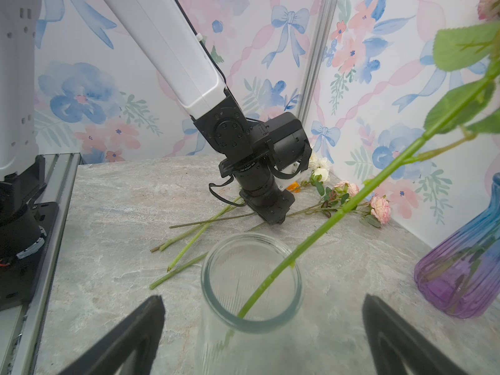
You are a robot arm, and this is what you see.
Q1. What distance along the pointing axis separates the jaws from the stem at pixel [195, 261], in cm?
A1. 21.3cm ahead.

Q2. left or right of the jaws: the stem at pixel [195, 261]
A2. Left, as far as I can tell.

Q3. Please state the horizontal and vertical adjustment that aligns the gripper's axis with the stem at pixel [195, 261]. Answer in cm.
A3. Move 11.5cm to the left and 18.5cm down.

